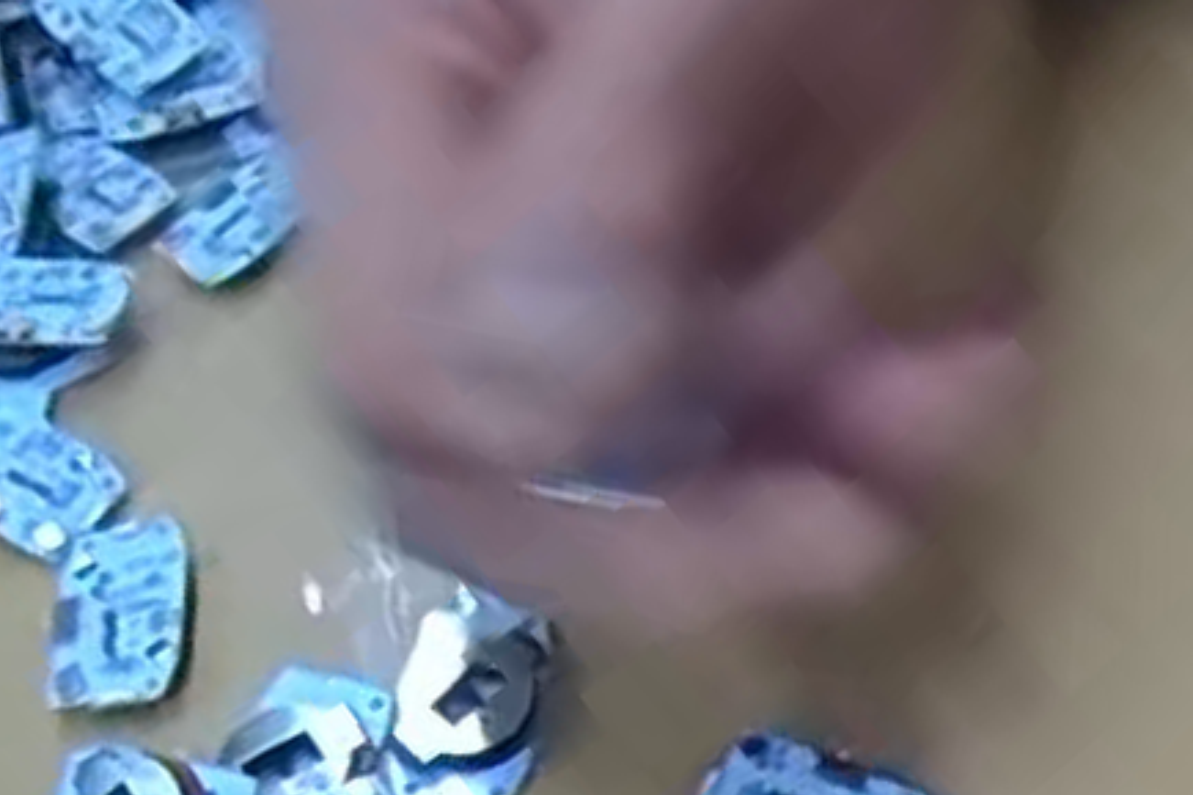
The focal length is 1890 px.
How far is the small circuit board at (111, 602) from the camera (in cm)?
26.0
